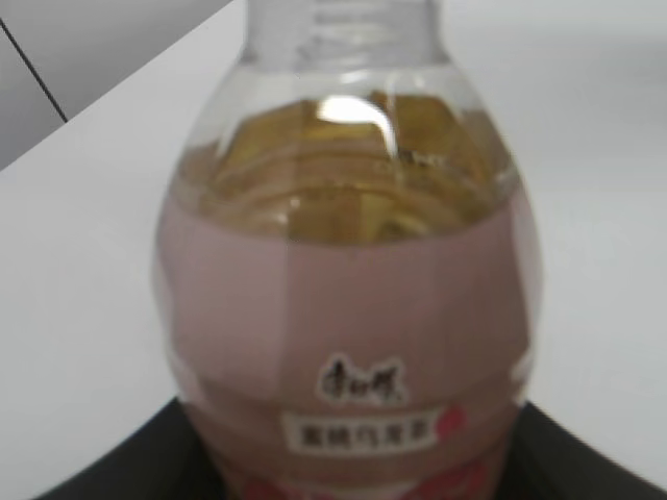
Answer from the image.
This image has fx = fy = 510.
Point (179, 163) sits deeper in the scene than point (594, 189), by 102 millimetres.
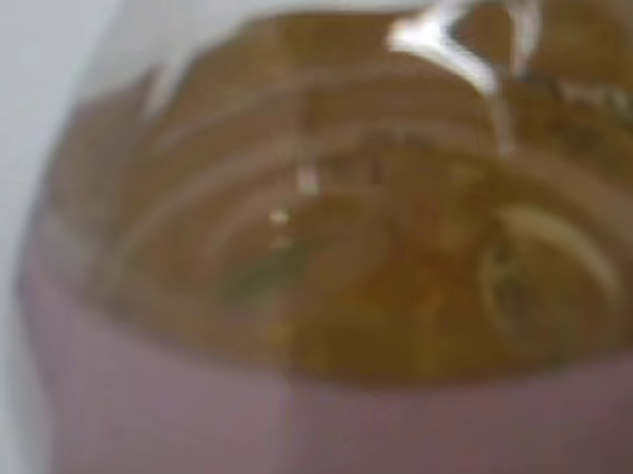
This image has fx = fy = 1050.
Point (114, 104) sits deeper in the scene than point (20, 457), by 111 millimetres.
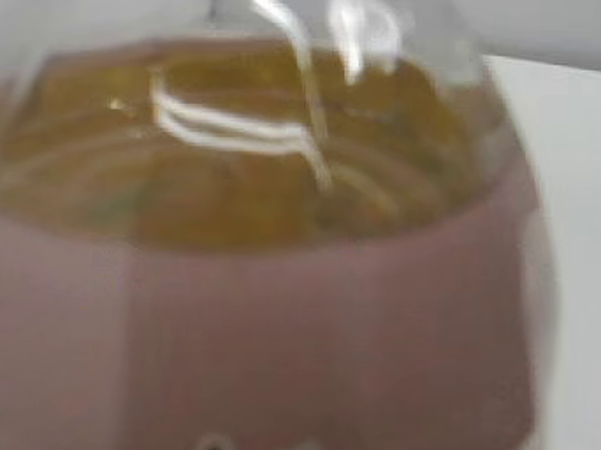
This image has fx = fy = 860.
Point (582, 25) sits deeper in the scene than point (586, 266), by 237 millimetres.
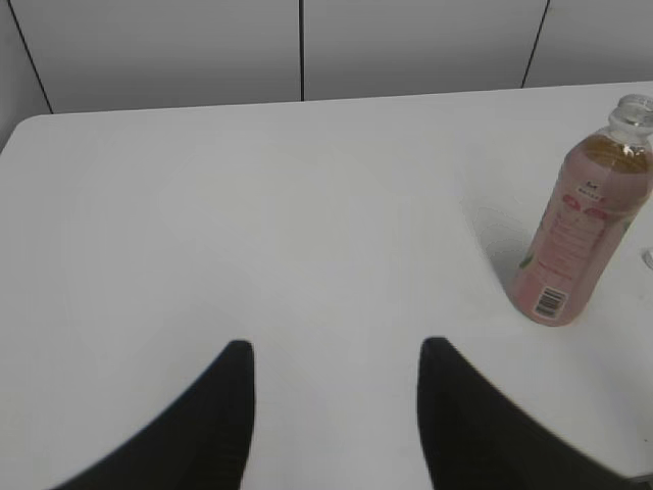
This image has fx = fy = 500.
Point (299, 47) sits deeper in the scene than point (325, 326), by 314 millimetres.
